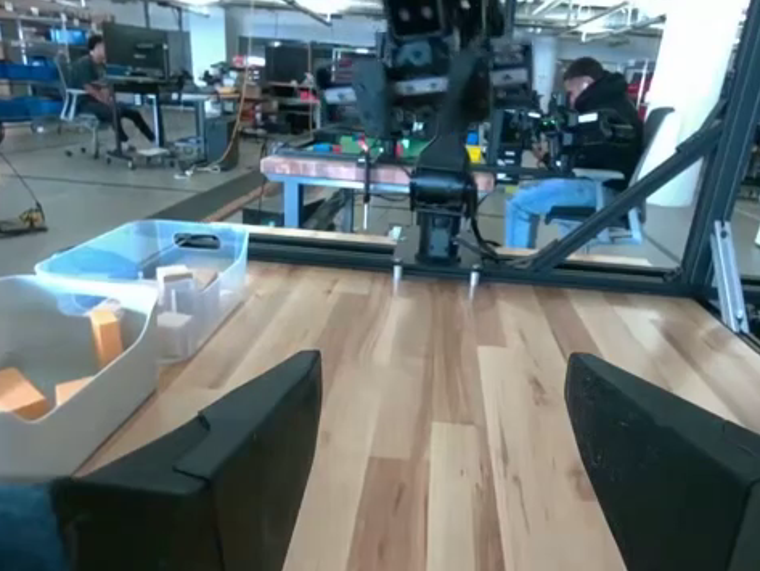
[request] can u tell if the block at pixel x=5, y=393 is left or right of gripper
[reply] left
[request] Need the vertical delta between the gripper's pointing axis and the block at pixel x=5, y=393 in gripper coordinates. In mm, please. A rough figure will do.
[reply] 135 down
[request] Along the tool's pointing axis, how far past the tip is the block at pixel x=5, y=393? In mm, please. A rough figure will do. Leave out the unit.
[reply] 213
